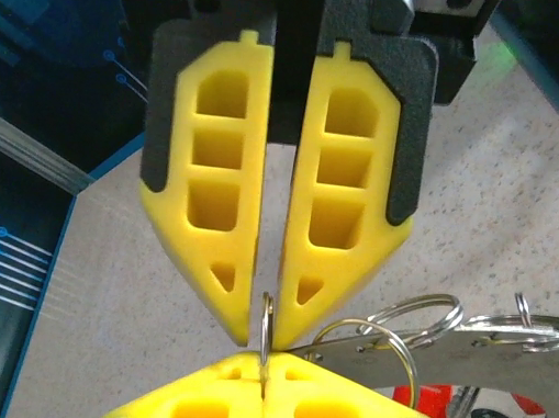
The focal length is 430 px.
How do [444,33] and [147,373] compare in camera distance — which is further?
[147,373]

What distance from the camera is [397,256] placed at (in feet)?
1.055

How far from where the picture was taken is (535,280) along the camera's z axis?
0.843ft

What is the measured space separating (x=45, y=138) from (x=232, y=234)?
0.836 metres

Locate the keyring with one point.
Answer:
(500, 339)

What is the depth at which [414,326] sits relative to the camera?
0.285 m

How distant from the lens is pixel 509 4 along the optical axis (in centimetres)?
36.5

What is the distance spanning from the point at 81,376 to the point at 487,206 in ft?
1.526

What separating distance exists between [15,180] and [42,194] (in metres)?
0.052

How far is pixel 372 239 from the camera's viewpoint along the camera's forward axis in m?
0.089

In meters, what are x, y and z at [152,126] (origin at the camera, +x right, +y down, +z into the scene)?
(-0.027, -0.017, 0.089)

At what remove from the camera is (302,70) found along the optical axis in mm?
122

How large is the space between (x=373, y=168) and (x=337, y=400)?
46 mm

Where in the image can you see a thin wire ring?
(266, 319)

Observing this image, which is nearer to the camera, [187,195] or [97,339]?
[187,195]

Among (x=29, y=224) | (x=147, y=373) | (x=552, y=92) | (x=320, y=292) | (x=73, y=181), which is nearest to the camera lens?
(x=320, y=292)

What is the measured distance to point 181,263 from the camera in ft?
0.294

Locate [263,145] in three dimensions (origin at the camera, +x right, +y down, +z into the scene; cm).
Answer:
(-0.4, -1.3, 9.0)

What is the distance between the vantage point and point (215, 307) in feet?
0.288
